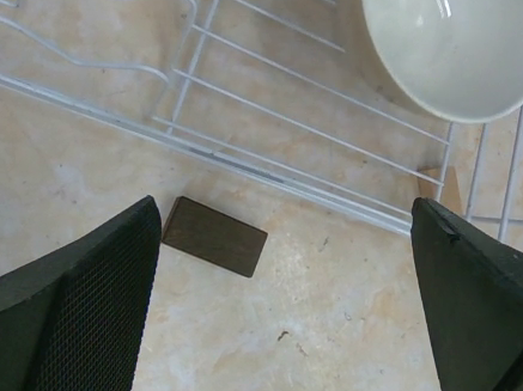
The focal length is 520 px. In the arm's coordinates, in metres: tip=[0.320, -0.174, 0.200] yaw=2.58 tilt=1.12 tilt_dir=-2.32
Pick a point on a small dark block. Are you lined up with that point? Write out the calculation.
Small dark block: pixel (205, 233)
Spot straight below the gripper: (178, 234)
Offset right in the image ≈ 0.016 m
Offset up in the image ≈ 0.001 m
Image right, in the arm's axes = (cos(yaw), sin(yaw)) = (cos(2.58), sin(2.58)) = (-0.846, 0.533)
Image up, in the arm's axes = (-sin(yaw), cos(yaw)) = (-0.533, -0.846)
Move = offset right × image right + offset up × image up = 0.016 × (-0.846, 0.533) + 0.001 × (-0.533, -0.846) = (-0.014, 0.008) m
Target = tip + move = (0.320, -0.174) + (-0.014, 0.008) = (0.306, -0.166) m
Length of the move = √((-0.014)² + 0.008²) = 0.016 m
Lined up (within 0.02 m)? 0.016 < 0.02, so yes
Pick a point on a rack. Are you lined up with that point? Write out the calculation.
Rack: pixel (201, 63)
Spot straight below the gripper: (178, 234)
Offset right in the image ≈ 0.011 m
Offset up in the image ≈ 0.111 m
Image right, in the arm's axes = (cos(yaw), sin(yaw)) = (cos(2.58), sin(2.58)) = (-0.846, 0.533)
Image up, in the arm's axes = (-sin(yaw), cos(yaw)) = (-0.533, -0.846)
Move = offset right × image right + offset up × image up = 0.011 × (-0.846, 0.533) + 0.111 × (-0.533, -0.846) = (-0.068, -0.088) m
Target = tip + move = (0.320, -0.174) + (-0.068, -0.088) = (0.252, -0.262) m
Length of the move = √((-0.068)² + (-0.088)²) = 0.111 m
Lined up (within 0.02 m)? 0.111 ≥ 0.02, so no
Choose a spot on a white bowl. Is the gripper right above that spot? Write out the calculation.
White bowl: pixel (444, 30)
Spot straight below the gripper: (178, 234)
Offset right in the image ≈ 0.125 m
Offset up in the image ≈ 0.112 m
Image right, in the arm's axes = (cos(yaw), sin(yaw)) = (cos(2.58), sin(2.58)) = (-0.846, 0.533)
Image up, in the arm's axes = (-sin(yaw), cos(yaw)) = (-0.533, -0.846)
Move = offset right × image right + offset up × image up = 0.125 × (-0.846, 0.533) + 0.112 × (-0.533, -0.846) = (-0.165, -0.028) m
Target = tip + move = (0.320, -0.174) + (-0.165, -0.028) = (0.155, -0.202) m
Length of the move = √((-0.165)² + (-0.028)²) = 0.167 m
Lined up (within 0.02 m)? 0.167 ≥ 0.02, so no
